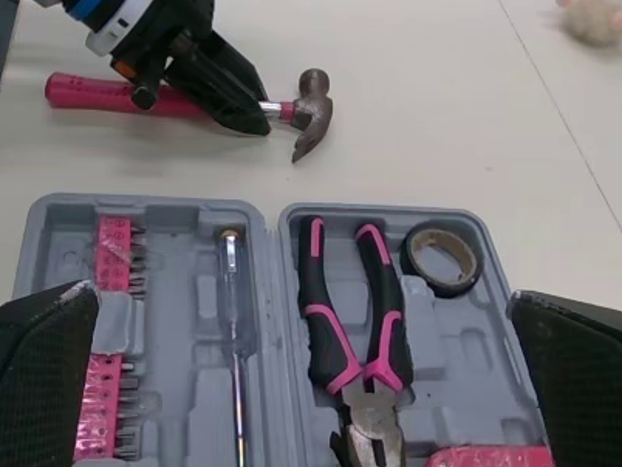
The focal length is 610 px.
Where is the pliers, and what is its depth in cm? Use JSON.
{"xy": [370, 447], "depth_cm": 25.5}
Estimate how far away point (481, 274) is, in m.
0.324
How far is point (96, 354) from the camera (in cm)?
26.1
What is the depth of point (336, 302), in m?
0.308
